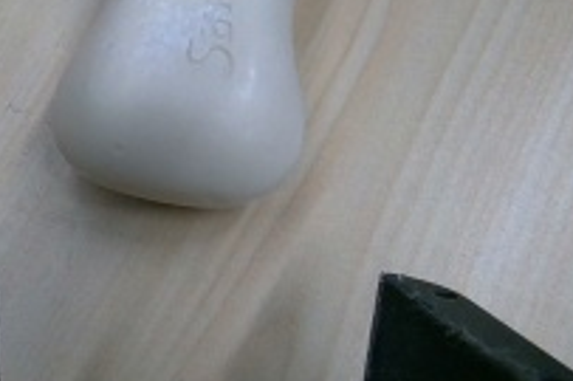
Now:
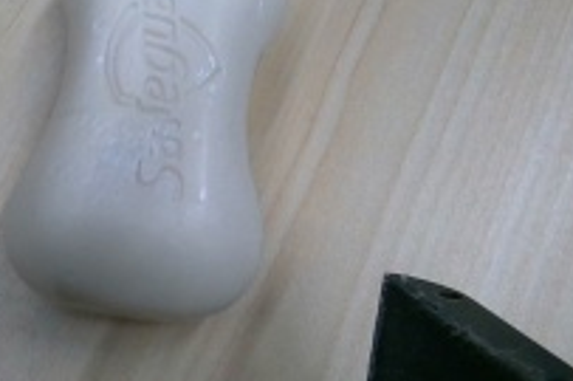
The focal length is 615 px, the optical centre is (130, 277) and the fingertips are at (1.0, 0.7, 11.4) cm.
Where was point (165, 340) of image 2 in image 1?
[203, 232]
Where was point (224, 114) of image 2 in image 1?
[273, 2]
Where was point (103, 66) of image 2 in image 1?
out of view
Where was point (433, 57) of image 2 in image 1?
out of view
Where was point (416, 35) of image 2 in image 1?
out of view
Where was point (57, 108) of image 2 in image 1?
out of view
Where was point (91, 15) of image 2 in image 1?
out of view
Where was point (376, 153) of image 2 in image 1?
[415, 69]
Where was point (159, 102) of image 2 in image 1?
out of view
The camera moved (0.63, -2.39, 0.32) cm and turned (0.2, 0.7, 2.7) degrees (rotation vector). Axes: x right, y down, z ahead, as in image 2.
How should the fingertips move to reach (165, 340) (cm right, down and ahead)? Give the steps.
Match in image 1: (203, 232)
Lens distortion: small
With the camera's turn undone = (203, 232) rotated by (-0.2, -0.7, -2.7) degrees = (193, 231)
Parallax in y = 231 - 340 = -109 px
Pixels from centre = 231 - 277 = -46 px
Depth = (focal length * move down - pixels from centre * move ahead) / parallax = (615 * (-2.39) - (-46) * 0.32) / (-109) = (-1469.85 - (-14.72)) / (-109) = -1455.13 / (-109) = 13.3 cm
Right of the camera = (x - centre x) * depth / focal length = (165 - 130) * 13.3 / 615 = 0.8 cm
Down from the camera = (y - centre y) * depth / focal length = (340 - 277) * 13.3 / 615 = 1.4 cm
Offset = (right, down, depth) - fingertips = (0.8, 1.4, 13.3) - (1.0, 0.7, 11.4) = (-0.2, 0.7, 1.9) cm
Between the fingers? no
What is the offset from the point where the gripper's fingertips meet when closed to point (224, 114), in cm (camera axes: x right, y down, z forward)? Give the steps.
Match in image 1: (273, 2)
Lens distortion: small
With the camera's turn undone = (273, 2) rotated by (-0.2, -0.7, -2.7) degrees = (252, -1)
Parallax in y = -1 - 114 = -115 px
Pixels from centre = -1 - 277 = -278 px
Depth = (focal length * move down - pixels from centre * move ahead) / parallax = (615 * (-2.39) - (-278) * 0.32) / (-115) = (-1469.85 - (-88.96)) / (-115) = -1380.89 / (-115) = 12.0 cm
Right of the camera = (x - centre x) * depth / focal length = (224 - 130) * 12.0 / 615 = 1.8 cm
Down from the camera = (y - centre y) * depth / focal length = (114 - 277) * 12.0 / 615 = -3.2 cm
Offset = (right, down, depth) - fingertips = (1.8, -3.2, 12.0) - (1.0, 0.7, 11.4) = (0.8, -3.9, 0.6) cm
Between the fingers? no
